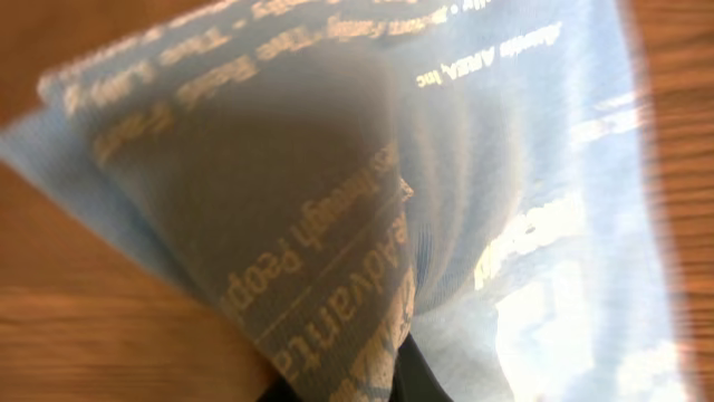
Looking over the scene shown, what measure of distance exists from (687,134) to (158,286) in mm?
253

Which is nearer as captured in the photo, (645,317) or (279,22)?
(279,22)

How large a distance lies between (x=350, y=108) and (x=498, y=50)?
2.56 inches

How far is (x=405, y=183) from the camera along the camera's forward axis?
0.154 m

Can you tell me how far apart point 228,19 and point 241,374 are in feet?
0.501

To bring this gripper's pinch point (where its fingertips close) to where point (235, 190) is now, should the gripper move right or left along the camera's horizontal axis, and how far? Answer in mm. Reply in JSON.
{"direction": "left", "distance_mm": 49}

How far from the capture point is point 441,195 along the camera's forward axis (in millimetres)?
154

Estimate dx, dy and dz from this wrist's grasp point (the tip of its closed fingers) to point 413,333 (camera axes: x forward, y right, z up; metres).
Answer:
(0.061, 0.025, -0.023)

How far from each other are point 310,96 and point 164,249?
0.288 feet

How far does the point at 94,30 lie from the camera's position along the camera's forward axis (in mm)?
143

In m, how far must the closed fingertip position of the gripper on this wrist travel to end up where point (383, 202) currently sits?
0.067

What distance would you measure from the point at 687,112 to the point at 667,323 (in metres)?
0.103

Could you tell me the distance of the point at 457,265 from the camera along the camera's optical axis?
0.157 metres

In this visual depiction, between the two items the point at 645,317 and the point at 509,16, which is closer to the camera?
the point at 509,16

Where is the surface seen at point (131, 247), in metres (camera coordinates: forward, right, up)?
(0.152, -0.096, -0.019)

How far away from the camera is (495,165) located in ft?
0.499

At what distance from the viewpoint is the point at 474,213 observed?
15.4 centimetres

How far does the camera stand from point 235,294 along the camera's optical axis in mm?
149

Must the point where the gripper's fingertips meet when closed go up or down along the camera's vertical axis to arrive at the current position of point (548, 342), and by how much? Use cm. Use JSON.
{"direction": "down", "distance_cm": 2.8}

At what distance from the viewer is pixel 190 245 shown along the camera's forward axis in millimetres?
148

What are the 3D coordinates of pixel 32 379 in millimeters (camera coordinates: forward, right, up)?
(156, -141, -77)

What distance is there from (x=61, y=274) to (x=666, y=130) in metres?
0.280

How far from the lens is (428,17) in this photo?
150mm

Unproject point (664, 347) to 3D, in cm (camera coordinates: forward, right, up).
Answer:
(17.8, 15.2, -7.2)
